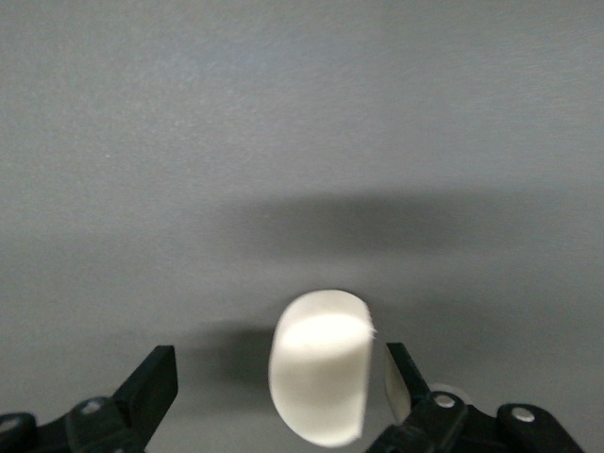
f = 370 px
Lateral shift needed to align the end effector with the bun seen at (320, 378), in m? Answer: 0.017 m right
